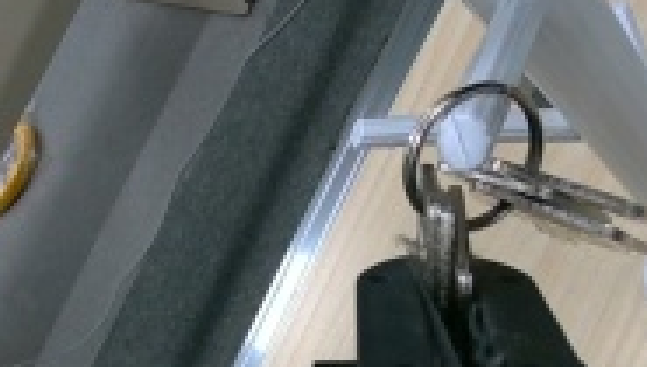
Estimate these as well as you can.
Please tell me the depth of pixel (x=85, y=61) as seen from the camera. Tell me briefly.
Looks like 1.85 meters.
Please tell me the depth of pixel (x=302, y=127) as seen from the camera. Tell me briefly.
Looks like 1.30 meters.
Please tell me the depth of pixel (x=459, y=68) as seen from the camera. Tell me briefly.
Looks like 0.37 meters.
Please tell me the depth of pixel (x=103, y=218) as seen from the camera. Tell me briefly.
Looks like 1.55 meters.
Please tell me the depth of pixel (x=12, y=284) as seen from the camera. Tell me briefly.
Looks like 1.65 meters.
Please tell me the depth of pixel (x=68, y=64) as seen from the camera. Tell me briefly.
Looks like 1.90 meters.
Estimate the true distance between pixel (x=302, y=127) and pixel (x=12, y=284). Tell me briefly.
I'd say 0.79 meters.
Is pixel (x=246, y=211) at less than 0.6 meters from the camera?
no
